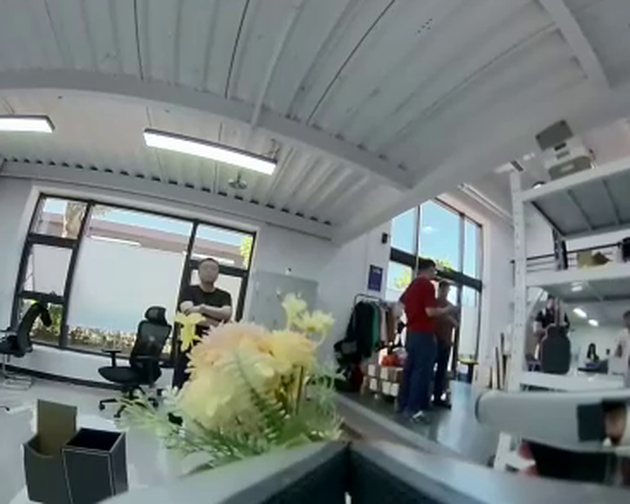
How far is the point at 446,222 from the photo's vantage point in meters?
5.63

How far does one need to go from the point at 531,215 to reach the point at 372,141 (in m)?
5.92

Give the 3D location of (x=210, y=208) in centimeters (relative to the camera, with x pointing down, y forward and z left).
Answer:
(-65.3, 374.3, 149.7)

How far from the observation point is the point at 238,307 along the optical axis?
3.82 metres

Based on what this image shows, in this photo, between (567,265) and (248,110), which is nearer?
(567,265)

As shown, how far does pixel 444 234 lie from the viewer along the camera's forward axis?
18.106 ft

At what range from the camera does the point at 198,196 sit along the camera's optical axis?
3.67 m

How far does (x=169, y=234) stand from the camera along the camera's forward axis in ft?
12.26

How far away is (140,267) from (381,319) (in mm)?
3654

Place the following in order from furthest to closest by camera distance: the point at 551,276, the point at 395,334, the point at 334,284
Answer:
the point at 334,284
the point at 395,334
the point at 551,276

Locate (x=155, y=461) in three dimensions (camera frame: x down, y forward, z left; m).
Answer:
(1.428, 1.340, 1.214)

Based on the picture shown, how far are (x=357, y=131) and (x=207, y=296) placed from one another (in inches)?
76.20

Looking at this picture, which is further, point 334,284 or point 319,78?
point 334,284

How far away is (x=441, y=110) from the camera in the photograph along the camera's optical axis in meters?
1.87

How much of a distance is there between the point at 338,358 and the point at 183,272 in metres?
2.65

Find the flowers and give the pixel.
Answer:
[240,377]

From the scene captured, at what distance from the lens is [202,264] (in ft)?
7.16

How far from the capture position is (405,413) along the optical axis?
2245 mm
